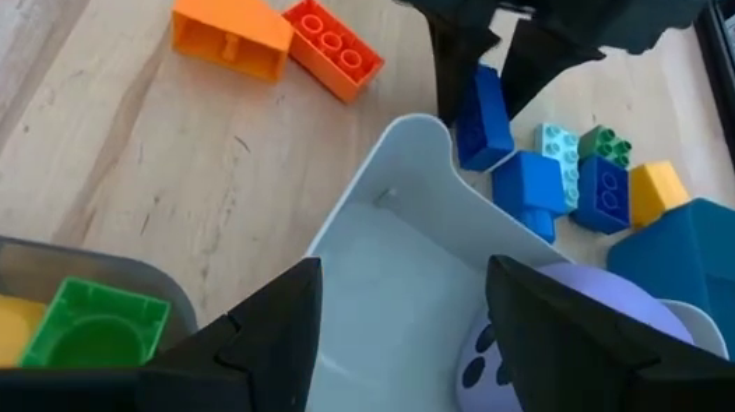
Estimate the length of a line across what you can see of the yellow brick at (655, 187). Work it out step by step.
Actual size: about 3.8 cm
Endpoints: (630, 202), (676, 176)
Apparent size = sqrt((676 - 630)^2 + (202 - 176)^2) = 53 px
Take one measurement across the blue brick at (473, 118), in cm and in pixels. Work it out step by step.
Actual size: about 3.3 cm
Endpoints: (456, 121), (505, 114)
Apparent size = sqrt((505 - 456)^2 + (121 - 114)^2) = 49 px
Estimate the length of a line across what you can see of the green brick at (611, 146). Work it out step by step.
Actual size: about 3.6 cm
Endpoints: (580, 141), (630, 149)
Apparent size = sqrt((630 - 580)^2 + (149 - 141)^2) = 51 px
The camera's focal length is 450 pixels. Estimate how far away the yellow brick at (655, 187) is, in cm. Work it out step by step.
Distance from the camera = focal length * actual size / apparent size = 450 * 3.8 / 53 = 32.3 cm
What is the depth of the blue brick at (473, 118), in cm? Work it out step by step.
Distance from the camera = focal length * actual size / apparent size = 450 * 3.3 / 49 = 30.3 cm
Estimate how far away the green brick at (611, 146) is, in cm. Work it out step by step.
Distance from the camera = focal length * actual size / apparent size = 450 * 3.6 / 51 = 31.8 cm
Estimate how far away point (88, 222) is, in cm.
20.8
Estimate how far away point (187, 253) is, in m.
0.219
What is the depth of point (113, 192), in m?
0.218
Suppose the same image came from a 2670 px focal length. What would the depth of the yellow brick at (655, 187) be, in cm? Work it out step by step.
Distance from the camera = focal length * actual size / apparent size = 2670 * 3.8 / 53 = 191.4 cm
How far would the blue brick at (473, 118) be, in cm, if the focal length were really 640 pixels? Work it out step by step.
Distance from the camera = focal length * actual size / apparent size = 640 * 3.3 / 49 = 43.1 cm
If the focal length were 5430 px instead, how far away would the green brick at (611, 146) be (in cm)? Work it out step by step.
Distance from the camera = focal length * actual size / apparent size = 5430 * 3.6 / 51 = 383.3 cm
